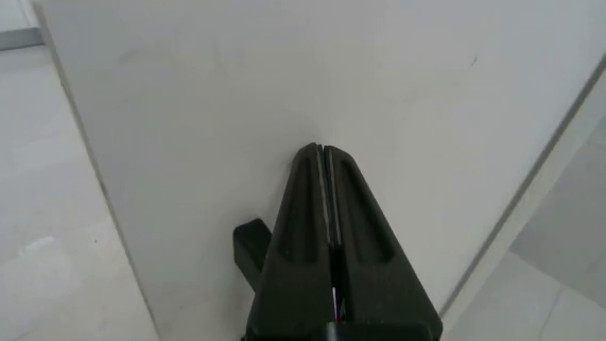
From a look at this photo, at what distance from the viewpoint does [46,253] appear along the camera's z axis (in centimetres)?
90.8

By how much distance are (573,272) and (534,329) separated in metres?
0.211

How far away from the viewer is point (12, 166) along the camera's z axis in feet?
3.811

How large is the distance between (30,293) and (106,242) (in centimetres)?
19.8

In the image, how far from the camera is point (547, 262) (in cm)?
98.0

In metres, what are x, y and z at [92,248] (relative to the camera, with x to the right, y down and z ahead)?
(-0.580, 0.214, 0.932)

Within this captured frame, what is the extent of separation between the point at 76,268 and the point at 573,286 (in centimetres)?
133.4

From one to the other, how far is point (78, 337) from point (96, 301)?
93 millimetres

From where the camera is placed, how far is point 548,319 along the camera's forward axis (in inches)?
35.32

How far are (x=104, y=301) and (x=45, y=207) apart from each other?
421 millimetres

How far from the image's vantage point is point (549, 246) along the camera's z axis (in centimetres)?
96.0

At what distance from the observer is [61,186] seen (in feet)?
3.603

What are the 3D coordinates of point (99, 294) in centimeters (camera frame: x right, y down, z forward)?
(-50.0, 30.4, 82.9)

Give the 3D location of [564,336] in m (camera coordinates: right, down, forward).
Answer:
(0.644, 0.409, 0.864)

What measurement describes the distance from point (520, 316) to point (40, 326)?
1.154 m

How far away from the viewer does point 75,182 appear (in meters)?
1.117

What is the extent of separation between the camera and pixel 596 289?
36.16 inches

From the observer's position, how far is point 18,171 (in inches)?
44.90
